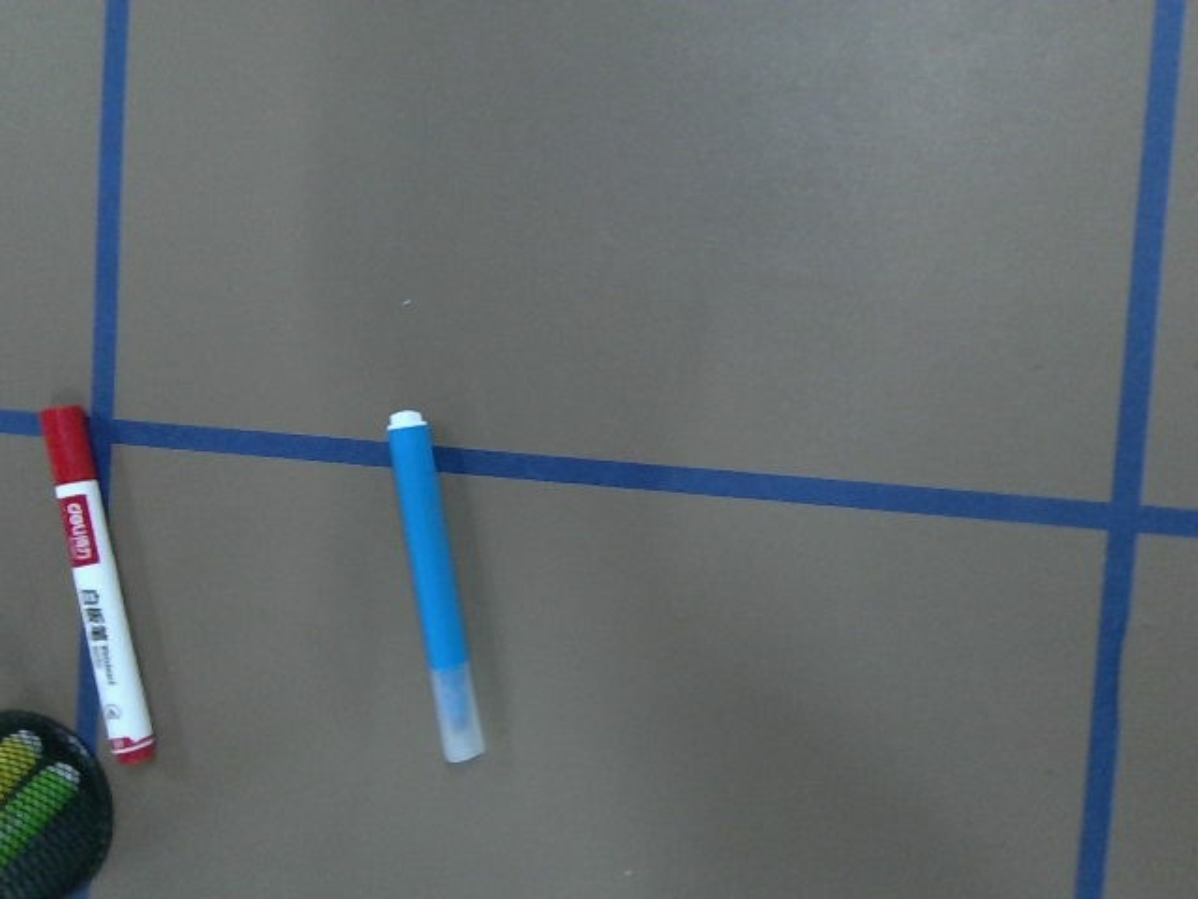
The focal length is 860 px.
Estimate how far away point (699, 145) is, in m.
0.323
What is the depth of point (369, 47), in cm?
33.6
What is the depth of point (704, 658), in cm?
32.7
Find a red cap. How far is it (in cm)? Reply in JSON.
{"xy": [64, 426], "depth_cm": 34.1}
